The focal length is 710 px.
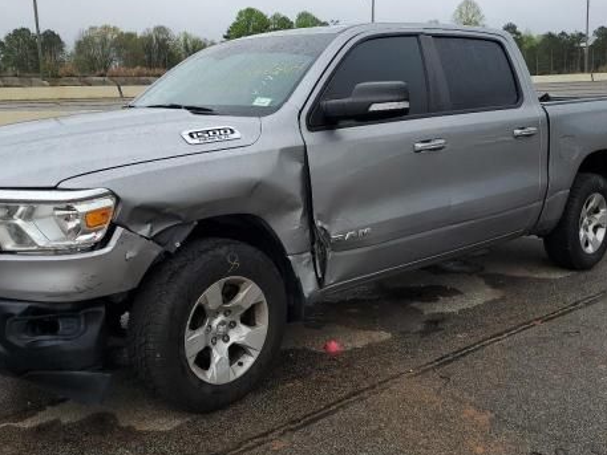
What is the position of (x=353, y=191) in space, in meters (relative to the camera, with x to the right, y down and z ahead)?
(0.27, -0.19, 3.79)

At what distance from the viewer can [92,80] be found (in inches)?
2095

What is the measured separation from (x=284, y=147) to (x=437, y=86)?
1397 mm

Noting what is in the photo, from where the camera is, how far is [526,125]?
491cm

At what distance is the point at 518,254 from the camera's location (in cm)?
640

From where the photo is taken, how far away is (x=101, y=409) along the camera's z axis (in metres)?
3.46

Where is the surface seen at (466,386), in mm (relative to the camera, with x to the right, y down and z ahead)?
(836, 816, 3661)

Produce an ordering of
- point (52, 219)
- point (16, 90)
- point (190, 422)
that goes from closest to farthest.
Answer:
point (52, 219), point (190, 422), point (16, 90)

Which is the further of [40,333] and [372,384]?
[372,384]

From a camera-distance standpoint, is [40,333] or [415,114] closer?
[40,333]

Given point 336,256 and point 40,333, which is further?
point 336,256

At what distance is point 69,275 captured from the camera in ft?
9.21

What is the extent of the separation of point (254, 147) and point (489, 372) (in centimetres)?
175

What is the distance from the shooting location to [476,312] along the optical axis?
4.83 metres

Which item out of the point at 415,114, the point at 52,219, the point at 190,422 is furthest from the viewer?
the point at 415,114

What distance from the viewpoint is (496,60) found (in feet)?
16.4

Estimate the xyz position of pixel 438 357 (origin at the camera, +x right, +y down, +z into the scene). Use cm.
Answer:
(77, 74, 405)

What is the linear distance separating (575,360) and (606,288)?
157 cm

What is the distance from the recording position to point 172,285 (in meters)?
3.06

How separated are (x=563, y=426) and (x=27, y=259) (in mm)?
2434

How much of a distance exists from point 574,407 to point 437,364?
78 cm

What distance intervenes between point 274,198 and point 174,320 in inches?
30.9

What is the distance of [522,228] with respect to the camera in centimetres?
509
